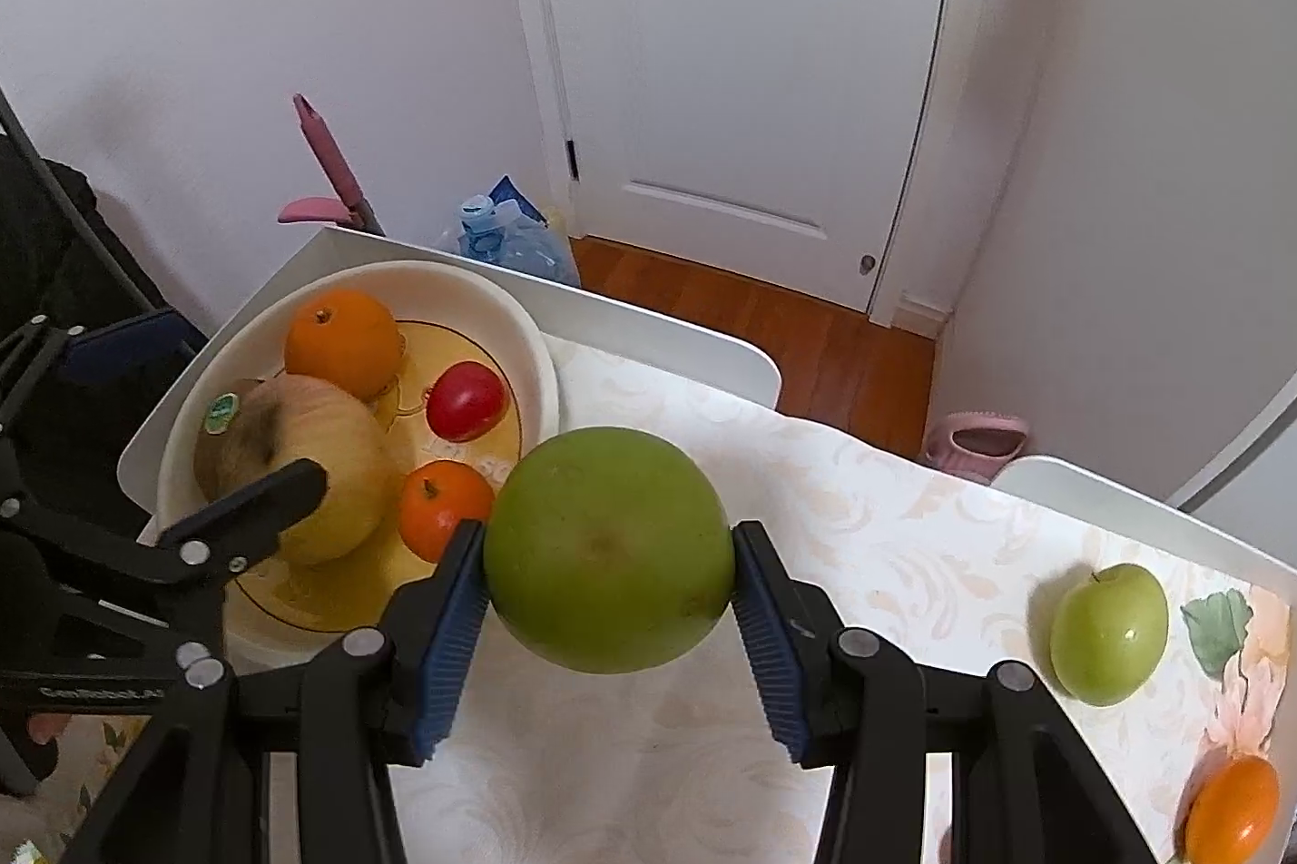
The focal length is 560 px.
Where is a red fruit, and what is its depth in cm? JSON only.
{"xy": [470, 395], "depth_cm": 21.9}
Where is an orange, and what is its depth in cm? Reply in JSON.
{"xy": [344, 338], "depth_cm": 22.2}
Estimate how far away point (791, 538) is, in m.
0.197
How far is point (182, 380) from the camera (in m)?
0.232
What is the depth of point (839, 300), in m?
1.229
